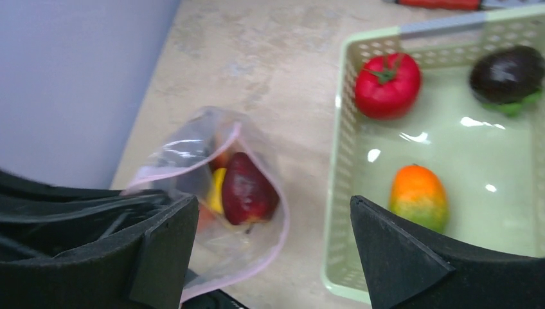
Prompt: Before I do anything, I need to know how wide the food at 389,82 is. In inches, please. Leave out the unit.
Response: 2.9

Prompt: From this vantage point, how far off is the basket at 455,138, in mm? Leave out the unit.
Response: 336

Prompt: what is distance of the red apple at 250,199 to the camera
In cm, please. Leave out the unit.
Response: 30.4

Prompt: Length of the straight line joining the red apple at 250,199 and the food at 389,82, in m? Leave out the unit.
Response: 0.206

